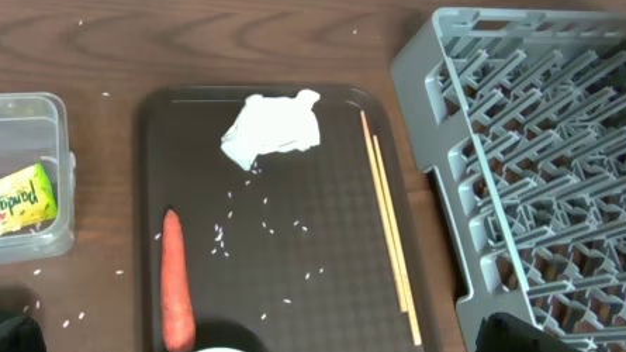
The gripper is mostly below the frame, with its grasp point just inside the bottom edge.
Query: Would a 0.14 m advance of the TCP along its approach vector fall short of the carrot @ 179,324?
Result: yes
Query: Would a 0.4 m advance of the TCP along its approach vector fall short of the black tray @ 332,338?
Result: no
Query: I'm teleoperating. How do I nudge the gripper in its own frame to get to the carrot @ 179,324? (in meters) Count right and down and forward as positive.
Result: -0.075, +0.229, +0.240
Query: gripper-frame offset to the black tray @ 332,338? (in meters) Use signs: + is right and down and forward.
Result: +0.070, +0.275, +0.269
